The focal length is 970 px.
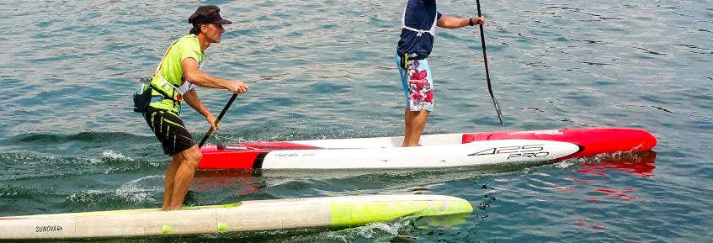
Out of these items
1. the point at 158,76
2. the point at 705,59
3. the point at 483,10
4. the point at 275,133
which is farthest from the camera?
the point at 483,10

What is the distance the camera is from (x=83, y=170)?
37.5 ft

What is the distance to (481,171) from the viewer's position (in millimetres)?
11967

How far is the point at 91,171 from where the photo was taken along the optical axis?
11388 mm

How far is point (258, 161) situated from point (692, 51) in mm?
10107

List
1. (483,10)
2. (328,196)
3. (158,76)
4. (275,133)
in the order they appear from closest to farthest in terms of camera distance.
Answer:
(158,76) < (328,196) < (275,133) < (483,10)

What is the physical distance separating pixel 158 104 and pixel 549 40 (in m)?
11.8

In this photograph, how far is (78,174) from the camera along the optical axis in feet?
37.0

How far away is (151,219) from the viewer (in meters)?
9.44

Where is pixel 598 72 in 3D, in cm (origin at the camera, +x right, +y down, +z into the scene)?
(411, -83, 1711)

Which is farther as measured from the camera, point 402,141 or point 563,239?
point 402,141

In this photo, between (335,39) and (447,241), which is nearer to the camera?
(447,241)

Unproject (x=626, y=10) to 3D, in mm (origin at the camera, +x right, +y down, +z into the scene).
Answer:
(5925, -2449, 22194)

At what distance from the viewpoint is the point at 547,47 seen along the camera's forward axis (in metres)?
19.0

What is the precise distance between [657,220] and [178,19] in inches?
526

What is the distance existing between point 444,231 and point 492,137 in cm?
271

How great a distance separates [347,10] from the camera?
2248cm

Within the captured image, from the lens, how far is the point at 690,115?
14.6 m

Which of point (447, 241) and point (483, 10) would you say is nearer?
point (447, 241)

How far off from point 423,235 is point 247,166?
2792mm

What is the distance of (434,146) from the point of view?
12.0m

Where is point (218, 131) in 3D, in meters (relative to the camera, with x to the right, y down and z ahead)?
(-1.91, 0.14, 13.32)

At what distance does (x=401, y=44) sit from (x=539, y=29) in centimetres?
917
